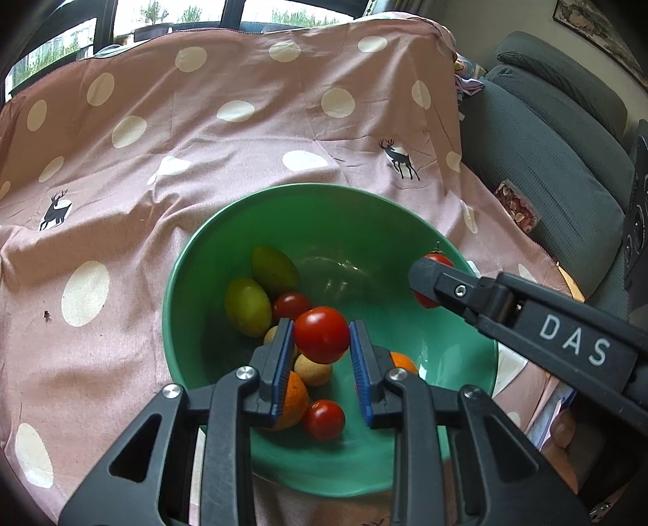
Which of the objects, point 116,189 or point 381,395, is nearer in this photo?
point 381,395

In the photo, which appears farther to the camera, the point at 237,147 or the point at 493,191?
the point at 493,191

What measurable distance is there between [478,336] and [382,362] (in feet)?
0.340

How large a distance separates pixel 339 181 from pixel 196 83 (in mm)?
344

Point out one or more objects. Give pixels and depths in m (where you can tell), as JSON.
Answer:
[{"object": "grey sofa", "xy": [559, 153]}, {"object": "red tomato", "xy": [322, 334], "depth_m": 0.107}, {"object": "snack bag", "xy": [518, 206], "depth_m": 0.404}, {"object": "green bowl", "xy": [364, 226], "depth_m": 0.210}]

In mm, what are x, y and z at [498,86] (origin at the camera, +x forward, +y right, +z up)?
(487, 557, 572)

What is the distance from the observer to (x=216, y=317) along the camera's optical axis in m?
0.156

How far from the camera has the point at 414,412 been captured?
5.9 cm

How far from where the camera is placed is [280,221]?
0.192 meters

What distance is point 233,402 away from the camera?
0.062 metres

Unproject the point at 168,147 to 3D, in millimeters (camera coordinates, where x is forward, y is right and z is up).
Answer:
(292, -239, 180)

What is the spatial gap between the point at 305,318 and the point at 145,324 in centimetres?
13.7

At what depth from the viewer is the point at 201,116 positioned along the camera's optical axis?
0.332 metres

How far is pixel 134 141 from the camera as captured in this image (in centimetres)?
27.4

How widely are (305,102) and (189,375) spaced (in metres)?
0.479

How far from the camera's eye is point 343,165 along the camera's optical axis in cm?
37.1

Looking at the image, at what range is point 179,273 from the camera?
11.4 cm

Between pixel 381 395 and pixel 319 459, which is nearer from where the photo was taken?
pixel 381 395
